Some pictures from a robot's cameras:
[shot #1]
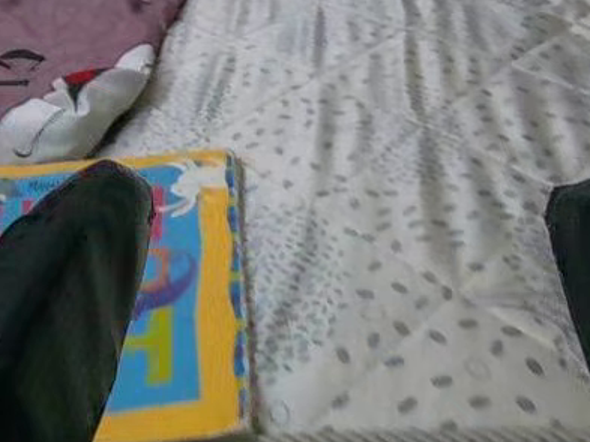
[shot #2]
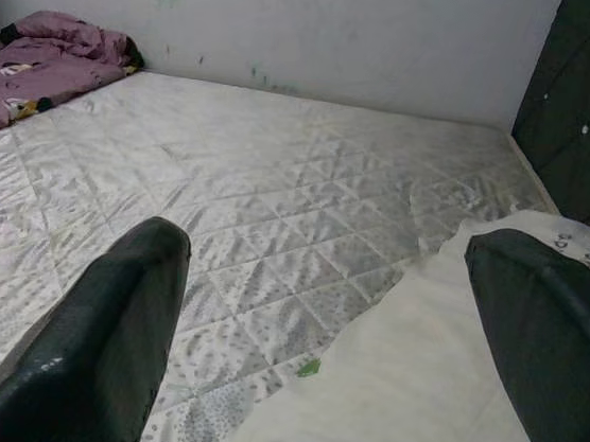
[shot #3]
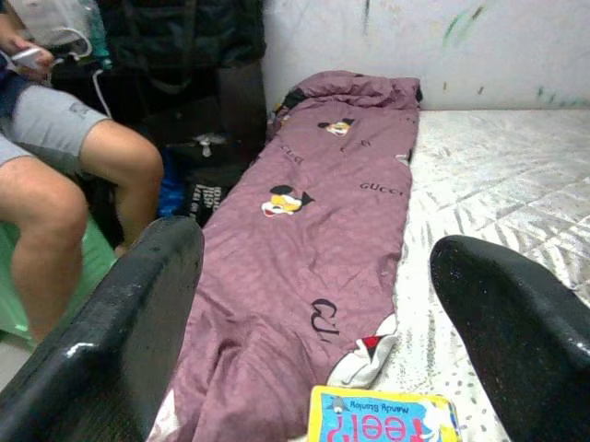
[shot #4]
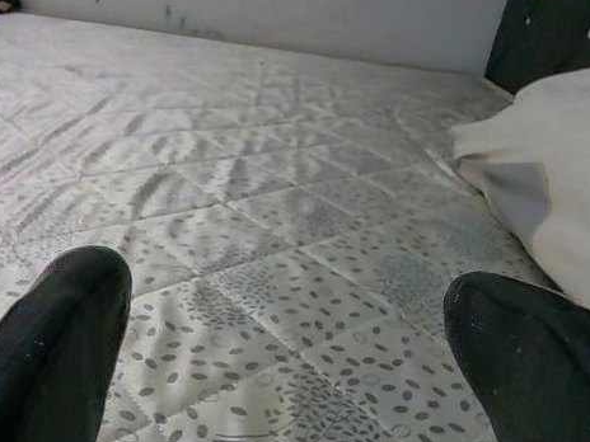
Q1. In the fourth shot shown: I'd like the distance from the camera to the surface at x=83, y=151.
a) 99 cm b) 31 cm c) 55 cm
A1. c

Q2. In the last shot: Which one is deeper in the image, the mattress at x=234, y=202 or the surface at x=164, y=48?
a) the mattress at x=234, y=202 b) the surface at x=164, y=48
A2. b

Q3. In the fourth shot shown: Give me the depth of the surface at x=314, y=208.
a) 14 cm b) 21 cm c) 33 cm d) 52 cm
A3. d

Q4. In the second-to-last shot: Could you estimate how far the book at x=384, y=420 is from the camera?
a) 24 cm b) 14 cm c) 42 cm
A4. c

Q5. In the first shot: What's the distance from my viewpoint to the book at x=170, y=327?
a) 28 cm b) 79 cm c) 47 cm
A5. a

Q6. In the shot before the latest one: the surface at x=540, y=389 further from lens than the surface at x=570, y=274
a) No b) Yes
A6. a

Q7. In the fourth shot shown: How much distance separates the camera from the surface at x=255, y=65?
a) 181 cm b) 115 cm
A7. b

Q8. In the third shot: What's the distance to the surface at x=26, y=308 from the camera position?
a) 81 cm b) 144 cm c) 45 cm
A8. a

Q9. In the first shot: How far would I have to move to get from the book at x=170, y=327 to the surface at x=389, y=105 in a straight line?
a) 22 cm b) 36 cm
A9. a

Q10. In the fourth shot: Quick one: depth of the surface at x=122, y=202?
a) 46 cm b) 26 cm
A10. a

